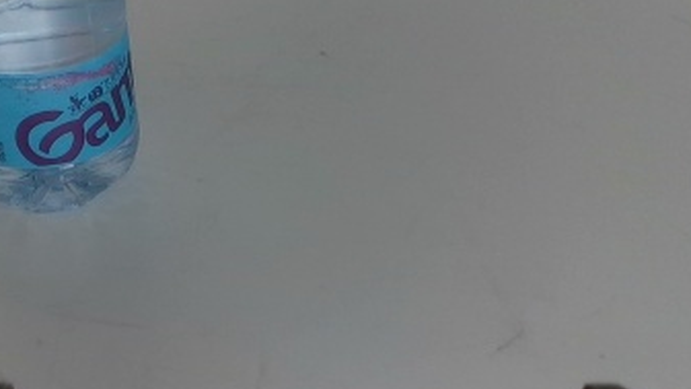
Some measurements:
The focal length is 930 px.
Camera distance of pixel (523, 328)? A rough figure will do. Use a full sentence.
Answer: Pixel (523, 328) has a depth from the camera of 31cm.
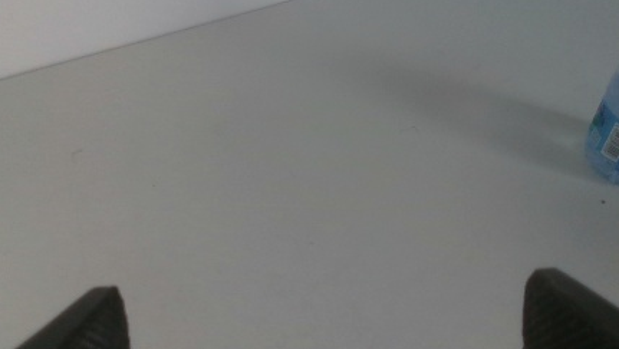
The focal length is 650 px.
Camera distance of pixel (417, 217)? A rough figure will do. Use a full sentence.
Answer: Pixel (417, 217) has a depth from the camera of 49cm.
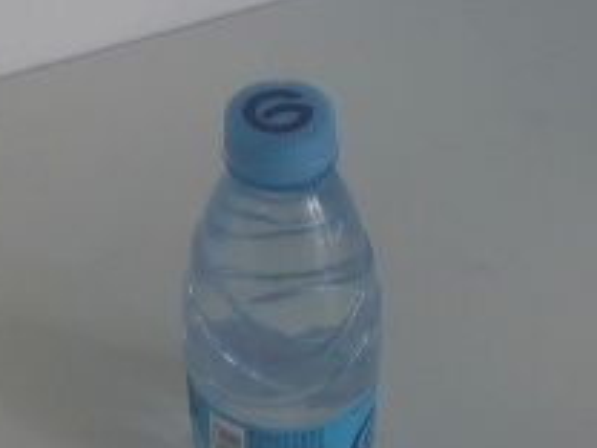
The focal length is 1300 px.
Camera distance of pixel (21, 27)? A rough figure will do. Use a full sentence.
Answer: Pixel (21, 27) has a depth from the camera of 63cm.
